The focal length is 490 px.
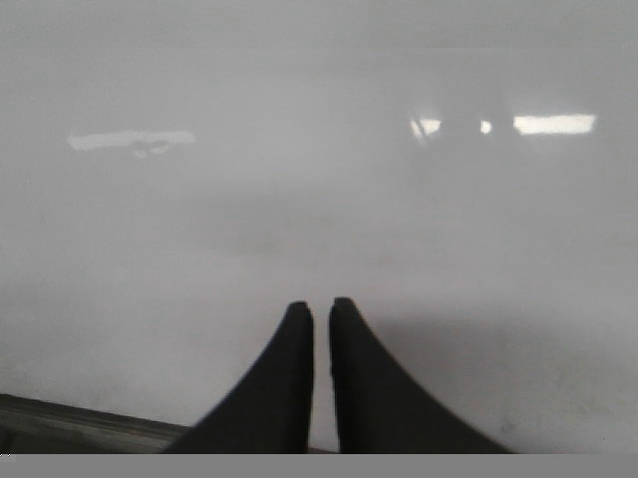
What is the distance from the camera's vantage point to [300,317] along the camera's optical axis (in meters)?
0.121

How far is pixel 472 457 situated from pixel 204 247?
0.602 ft

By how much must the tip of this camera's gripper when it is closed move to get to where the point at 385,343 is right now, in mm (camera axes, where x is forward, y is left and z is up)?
(98, -27, -19)

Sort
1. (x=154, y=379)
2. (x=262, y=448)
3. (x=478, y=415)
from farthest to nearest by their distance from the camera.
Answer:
(x=154, y=379), (x=478, y=415), (x=262, y=448)

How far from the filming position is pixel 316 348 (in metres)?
0.222

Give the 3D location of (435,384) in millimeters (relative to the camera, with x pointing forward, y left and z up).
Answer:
(209, -48, -67)

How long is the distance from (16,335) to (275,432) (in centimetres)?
23.6

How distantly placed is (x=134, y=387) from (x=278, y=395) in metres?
0.179

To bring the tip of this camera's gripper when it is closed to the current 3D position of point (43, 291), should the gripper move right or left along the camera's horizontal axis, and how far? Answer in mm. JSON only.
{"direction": "left", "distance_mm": 143}

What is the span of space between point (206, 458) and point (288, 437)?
1.7 cm

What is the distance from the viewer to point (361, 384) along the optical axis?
0.088 m

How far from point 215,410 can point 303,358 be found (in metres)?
0.034

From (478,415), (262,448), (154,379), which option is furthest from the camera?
(154,379)

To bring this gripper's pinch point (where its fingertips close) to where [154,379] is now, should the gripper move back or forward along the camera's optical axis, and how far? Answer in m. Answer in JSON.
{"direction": "forward", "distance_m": 0.116}

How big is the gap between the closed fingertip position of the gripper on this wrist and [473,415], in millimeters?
115

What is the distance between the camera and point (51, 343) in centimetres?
24.9

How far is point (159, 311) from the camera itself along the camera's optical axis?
0.776 ft

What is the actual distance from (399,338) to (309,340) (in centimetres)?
10.2

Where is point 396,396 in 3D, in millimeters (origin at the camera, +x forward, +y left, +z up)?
(82, -12, -28)

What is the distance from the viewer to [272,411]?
0.078 metres

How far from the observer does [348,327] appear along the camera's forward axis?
0.112 m

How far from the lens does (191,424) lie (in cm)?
22.5

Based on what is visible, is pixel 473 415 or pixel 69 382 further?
pixel 69 382

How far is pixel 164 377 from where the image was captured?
23.2cm

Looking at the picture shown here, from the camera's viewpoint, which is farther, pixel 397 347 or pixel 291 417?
pixel 397 347

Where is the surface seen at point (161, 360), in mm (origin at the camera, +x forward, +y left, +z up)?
(234, 77, -63)
